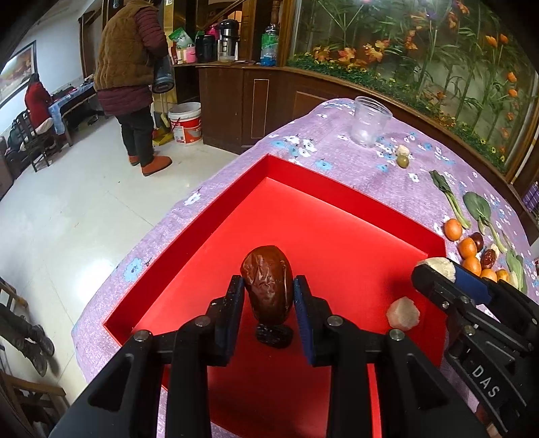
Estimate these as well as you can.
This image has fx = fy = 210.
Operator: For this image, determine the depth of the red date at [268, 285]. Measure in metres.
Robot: 0.114 m
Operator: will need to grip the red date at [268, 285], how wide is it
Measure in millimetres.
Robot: 27 mm
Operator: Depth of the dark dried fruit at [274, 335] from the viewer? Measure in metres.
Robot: 0.127 m
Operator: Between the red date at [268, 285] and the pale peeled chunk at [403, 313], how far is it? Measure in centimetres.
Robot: 12.3 cm
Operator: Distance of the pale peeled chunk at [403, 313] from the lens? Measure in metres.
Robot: 0.137 m
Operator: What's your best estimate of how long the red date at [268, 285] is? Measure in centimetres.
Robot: 4.8 cm
